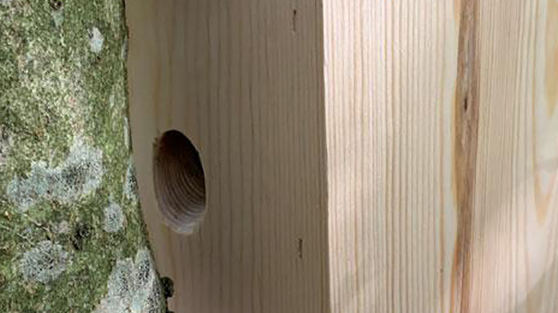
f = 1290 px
[request] In this picture, how far from the camera is the box side panel near x=466, y=171?
[reply] 44.7 centimetres
[request] Say how far the box side panel near x=466, y=171 is from the round entrance hole near x=179, y=182.
[reply] 10.5 centimetres
[request] 90 centimetres — is the round entrance hole closer than that to the camera? Answer yes or no.
[reply] yes
